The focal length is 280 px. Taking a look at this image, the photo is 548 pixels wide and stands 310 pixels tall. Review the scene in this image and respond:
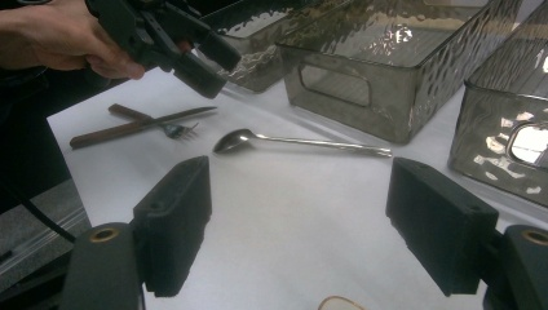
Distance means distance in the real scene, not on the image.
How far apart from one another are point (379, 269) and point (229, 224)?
0.383 ft

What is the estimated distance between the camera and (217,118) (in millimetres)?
356

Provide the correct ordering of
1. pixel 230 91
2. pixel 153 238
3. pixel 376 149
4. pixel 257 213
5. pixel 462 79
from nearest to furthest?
pixel 153 238 < pixel 257 213 < pixel 376 149 < pixel 462 79 < pixel 230 91

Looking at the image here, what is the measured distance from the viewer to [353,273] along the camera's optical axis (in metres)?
0.181

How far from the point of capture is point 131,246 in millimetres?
61

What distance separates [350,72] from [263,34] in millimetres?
148

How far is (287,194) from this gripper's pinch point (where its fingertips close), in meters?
0.131

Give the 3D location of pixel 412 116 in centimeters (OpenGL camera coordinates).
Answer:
(11.7, 3.2, -23.5)

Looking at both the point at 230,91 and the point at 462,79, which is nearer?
the point at 462,79

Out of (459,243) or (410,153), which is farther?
(410,153)

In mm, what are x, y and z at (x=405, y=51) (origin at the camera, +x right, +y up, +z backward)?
(178, 141, -379)

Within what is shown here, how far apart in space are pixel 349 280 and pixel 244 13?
17.83 inches

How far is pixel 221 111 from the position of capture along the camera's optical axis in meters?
0.367

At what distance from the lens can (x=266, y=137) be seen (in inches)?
11.68

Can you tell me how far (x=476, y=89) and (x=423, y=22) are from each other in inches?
12.15

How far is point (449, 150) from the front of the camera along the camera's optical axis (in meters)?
0.238

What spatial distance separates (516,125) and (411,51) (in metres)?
0.245

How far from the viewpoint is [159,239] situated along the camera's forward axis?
6.7 cm

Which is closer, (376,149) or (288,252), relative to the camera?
(288,252)

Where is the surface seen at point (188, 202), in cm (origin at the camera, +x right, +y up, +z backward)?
(-2.4, -1.3, -7.8)

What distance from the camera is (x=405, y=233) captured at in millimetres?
90

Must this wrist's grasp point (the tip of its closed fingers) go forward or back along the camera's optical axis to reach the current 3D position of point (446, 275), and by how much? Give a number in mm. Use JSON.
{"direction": "back", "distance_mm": 40}

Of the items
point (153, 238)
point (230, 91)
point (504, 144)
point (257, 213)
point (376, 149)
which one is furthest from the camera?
point (230, 91)

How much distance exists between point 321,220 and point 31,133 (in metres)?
1.440

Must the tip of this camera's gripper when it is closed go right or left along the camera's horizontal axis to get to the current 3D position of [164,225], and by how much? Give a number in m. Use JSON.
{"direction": "left", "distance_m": 0.034}

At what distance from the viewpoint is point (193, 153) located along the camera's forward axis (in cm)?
31.4

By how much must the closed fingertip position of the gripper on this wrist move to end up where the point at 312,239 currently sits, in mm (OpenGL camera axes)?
(19, -55, -92)
